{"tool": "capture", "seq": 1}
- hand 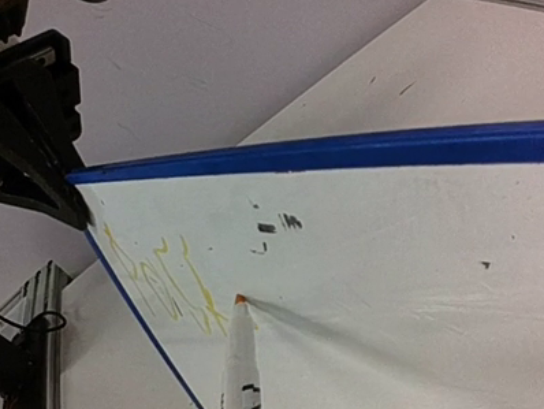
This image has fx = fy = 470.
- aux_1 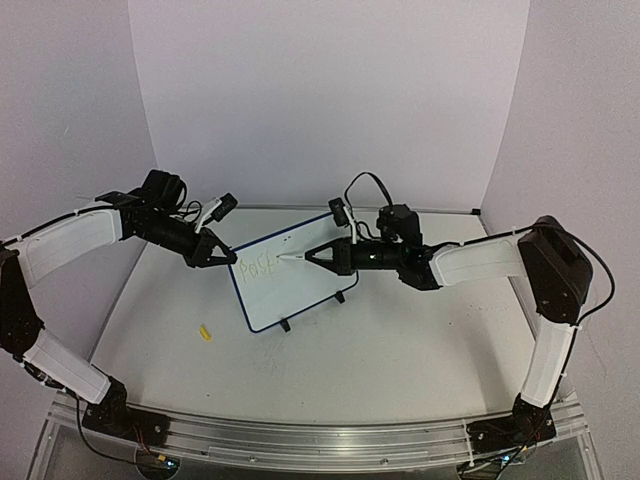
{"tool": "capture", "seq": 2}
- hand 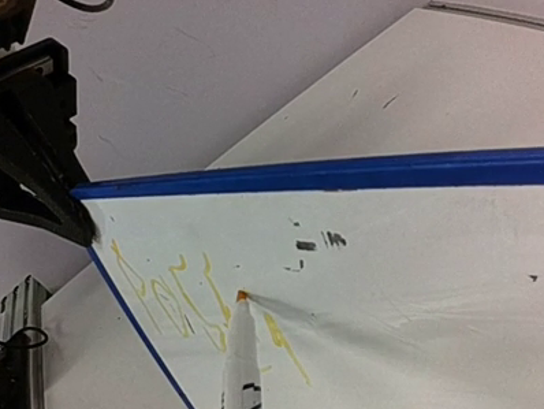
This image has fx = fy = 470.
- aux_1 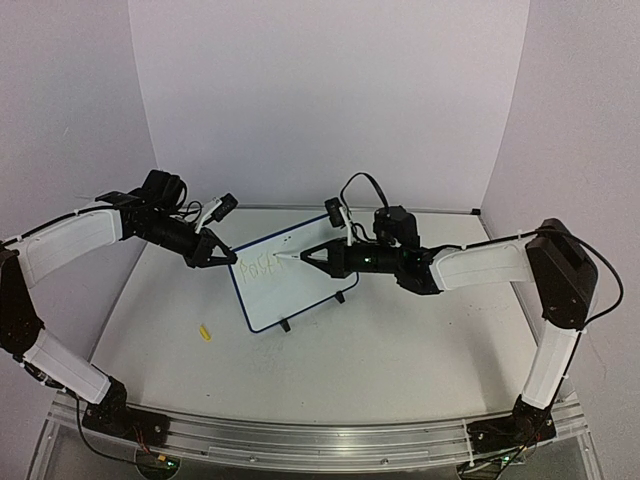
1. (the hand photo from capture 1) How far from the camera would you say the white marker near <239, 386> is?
116 millimeters
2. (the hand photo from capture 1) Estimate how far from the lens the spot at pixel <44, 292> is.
615 millimeters
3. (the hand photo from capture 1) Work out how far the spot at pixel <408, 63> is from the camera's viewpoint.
542 millimeters
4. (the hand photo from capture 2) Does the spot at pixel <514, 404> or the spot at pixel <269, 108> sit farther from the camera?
the spot at pixel <269, 108>
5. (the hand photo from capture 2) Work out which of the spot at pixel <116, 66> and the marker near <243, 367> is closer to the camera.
the marker near <243, 367>
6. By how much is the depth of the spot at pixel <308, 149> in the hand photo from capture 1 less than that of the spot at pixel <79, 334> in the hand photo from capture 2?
410 millimeters
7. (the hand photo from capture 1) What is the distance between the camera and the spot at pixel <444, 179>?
82 millimeters
